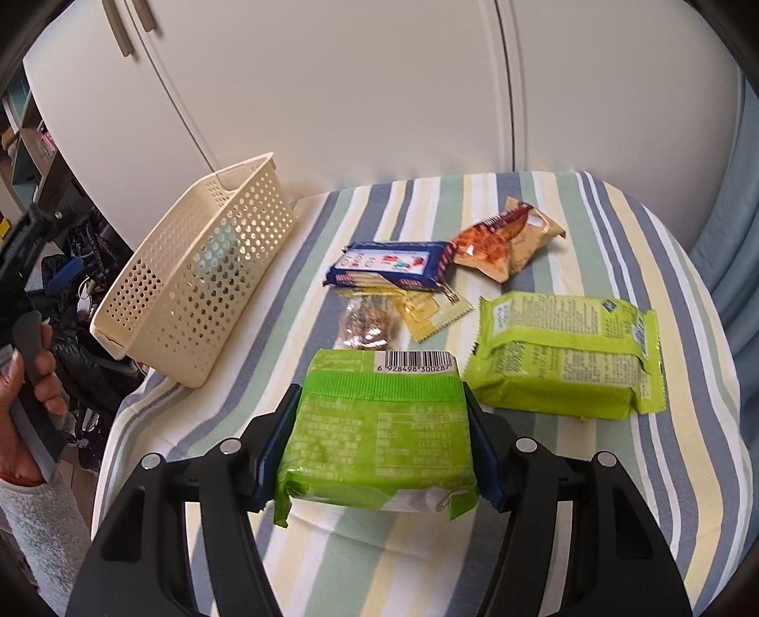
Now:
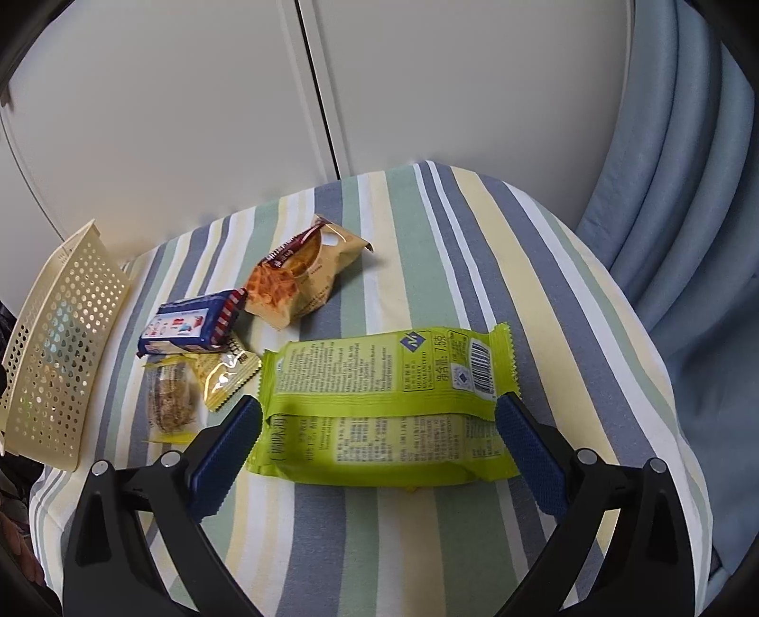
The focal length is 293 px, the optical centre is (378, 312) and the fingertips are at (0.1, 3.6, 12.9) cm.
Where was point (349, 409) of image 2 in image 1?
[571, 343]
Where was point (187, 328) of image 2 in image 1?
[405, 265]
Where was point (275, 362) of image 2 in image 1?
[491, 307]
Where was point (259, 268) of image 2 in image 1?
[474, 230]
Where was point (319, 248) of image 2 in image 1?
[524, 226]
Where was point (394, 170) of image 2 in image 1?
[561, 174]
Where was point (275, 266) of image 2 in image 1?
[491, 231]
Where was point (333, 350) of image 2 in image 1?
[556, 301]
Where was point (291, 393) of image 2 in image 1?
[527, 327]
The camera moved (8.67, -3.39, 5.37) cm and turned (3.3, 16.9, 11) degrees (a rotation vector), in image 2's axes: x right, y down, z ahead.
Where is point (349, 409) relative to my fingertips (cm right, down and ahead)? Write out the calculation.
Match in image 1: (571, 343)
Lens distortion: too large to triangulate
Depth by eye ≈ 12.7 cm
Right of the camera ≈ -1.3 cm
Down from the camera ≈ 4.4 cm
Offset = (right, down, depth) - fingertips = (-1.3, 4.4, 12.7) - (0.1, 3.6, 12.9) = (-1.4, 0.8, -0.2) cm
Between the fingers? yes
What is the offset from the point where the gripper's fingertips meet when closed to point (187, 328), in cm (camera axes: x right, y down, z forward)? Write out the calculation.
Match in image 1: (405, 265)
Lens distortion: too large to triangulate
Depth by eye ≈ 18.4 cm
Right of the camera ≈ -14.2 cm
Down from the camera ≈ 1.2 cm
Offset = (right, down, depth) - fingertips = (-14.2, 1.2, 18.4) - (0.1, 3.6, 12.9) = (-14.3, -2.4, 5.5) cm
Between the fingers? no
